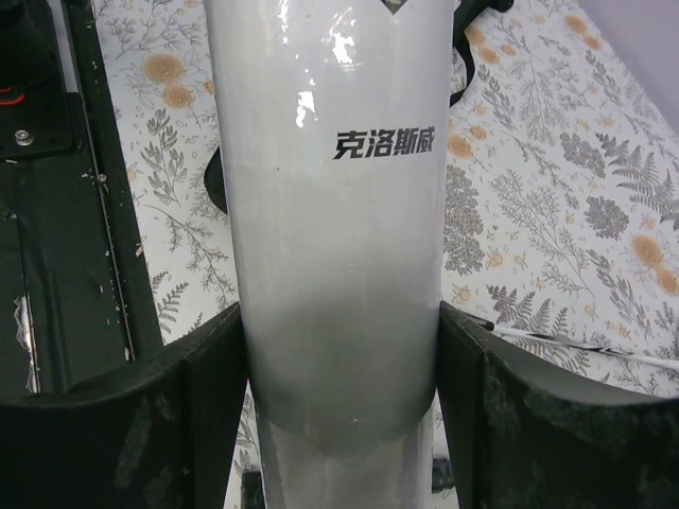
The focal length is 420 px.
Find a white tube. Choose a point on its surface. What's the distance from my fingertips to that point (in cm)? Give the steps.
Where the fingertips would meet: at (338, 313), depth ≈ 14.9 cm
White tube: at (337, 232), depth ≈ 9.2 cm
Ahead = object depth - fingertip depth = 9.2 - 14.9 = -5.7 cm
Right of the fingertips ≈ 0.0 cm
Down from the fingertips ≈ -2.5 cm
Straight-line distance = sqrt(ahead^2 + right^2 + down^2) = sqrt((-5.7)^2 + 0.0^2 + (-2.5)^2) = 6.2 cm
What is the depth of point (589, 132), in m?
0.540
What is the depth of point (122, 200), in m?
0.367
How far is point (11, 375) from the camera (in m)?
0.291
